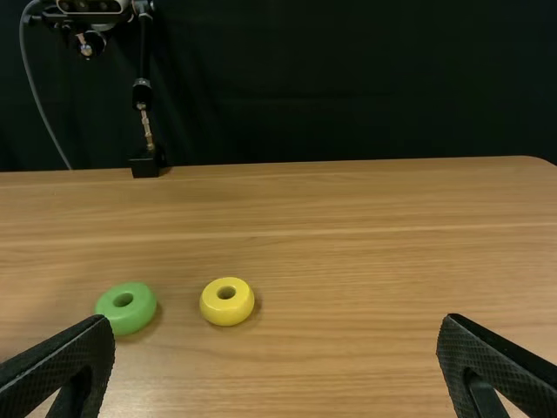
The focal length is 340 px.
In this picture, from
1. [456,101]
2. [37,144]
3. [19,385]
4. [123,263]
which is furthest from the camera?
[37,144]

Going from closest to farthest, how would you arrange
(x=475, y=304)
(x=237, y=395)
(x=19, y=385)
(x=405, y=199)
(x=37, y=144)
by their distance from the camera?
(x=19, y=385)
(x=237, y=395)
(x=475, y=304)
(x=405, y=199)
(x=37, y=144)

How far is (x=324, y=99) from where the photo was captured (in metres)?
0.678

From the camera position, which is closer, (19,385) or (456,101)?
(19,385)

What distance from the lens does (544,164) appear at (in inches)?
22.75

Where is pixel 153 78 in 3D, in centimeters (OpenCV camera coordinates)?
(-23.8, -26.3, 66.9)

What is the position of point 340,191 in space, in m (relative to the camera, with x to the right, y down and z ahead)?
(0.104, -0.030, 0.520)

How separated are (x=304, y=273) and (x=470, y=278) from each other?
16.9cm

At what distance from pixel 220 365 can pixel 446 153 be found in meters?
0.671

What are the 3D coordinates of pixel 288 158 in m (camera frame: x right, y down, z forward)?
(0.034, -0.114, 0.744)

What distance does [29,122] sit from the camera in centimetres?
69.7

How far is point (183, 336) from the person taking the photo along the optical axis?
0.957ft

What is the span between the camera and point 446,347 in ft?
0.296

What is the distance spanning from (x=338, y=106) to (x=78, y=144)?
0.557 m

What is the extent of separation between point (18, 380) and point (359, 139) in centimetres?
71.8

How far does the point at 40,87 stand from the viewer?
0.658m

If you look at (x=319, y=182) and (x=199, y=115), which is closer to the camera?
(x=319, y=182)

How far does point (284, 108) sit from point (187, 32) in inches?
9.02

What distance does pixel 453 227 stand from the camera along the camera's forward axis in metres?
0.422

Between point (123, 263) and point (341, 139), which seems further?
point (341, 139)

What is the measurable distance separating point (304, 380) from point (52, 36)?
0.718m

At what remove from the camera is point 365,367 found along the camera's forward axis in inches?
10.22

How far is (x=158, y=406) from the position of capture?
0.239 metres
